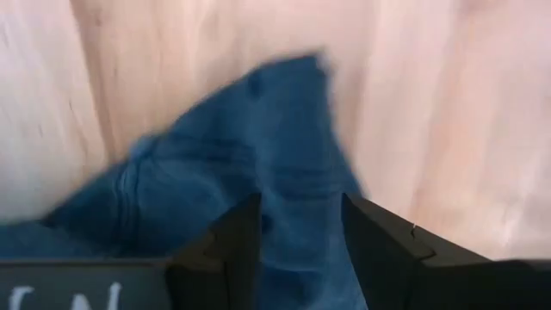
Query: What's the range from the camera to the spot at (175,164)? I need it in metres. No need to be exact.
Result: Close to 0.14m.
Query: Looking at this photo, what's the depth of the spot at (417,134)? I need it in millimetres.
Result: 173mm from the camera.
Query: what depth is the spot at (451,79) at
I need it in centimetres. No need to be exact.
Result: 16cm, roughly.
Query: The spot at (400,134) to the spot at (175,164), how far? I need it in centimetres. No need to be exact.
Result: Close to 13cm.
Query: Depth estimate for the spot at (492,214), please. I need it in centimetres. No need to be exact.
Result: Estimated at 21cm.
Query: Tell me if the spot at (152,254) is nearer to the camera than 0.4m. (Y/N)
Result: Y.
